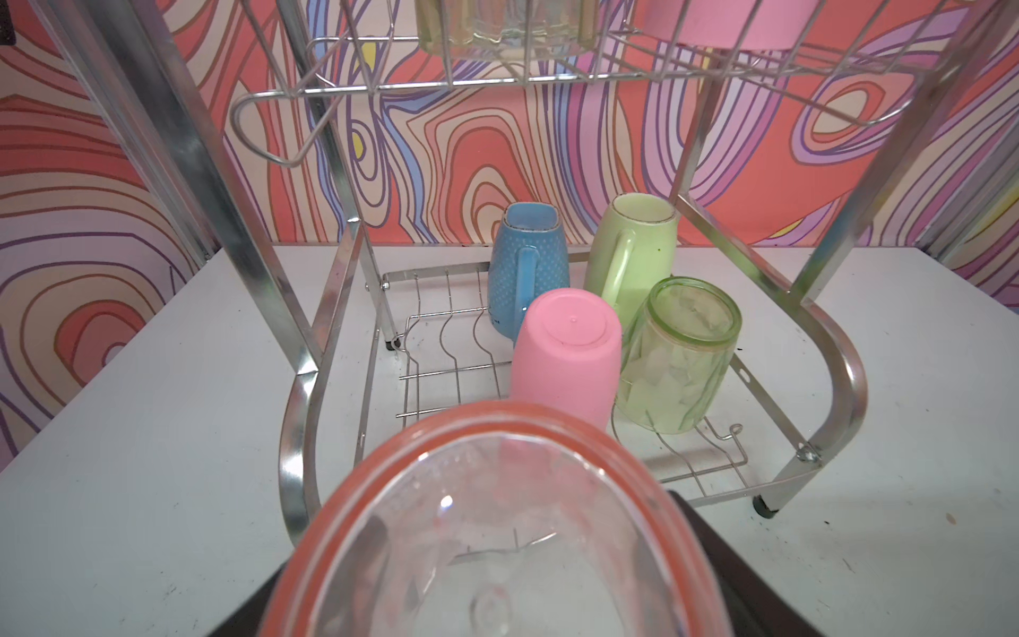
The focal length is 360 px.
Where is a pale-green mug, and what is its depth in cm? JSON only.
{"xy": [631, 257], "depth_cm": 30.9}
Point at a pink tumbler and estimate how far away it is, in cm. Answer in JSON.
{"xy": [568, 354], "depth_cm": 20.0}
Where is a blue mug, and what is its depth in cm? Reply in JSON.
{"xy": [528, 268], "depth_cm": 28.7}
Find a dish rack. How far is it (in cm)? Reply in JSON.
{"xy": [114, 41], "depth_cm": 9.8}
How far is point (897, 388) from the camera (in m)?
0.38
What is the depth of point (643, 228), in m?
0.30
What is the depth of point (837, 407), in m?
0.22
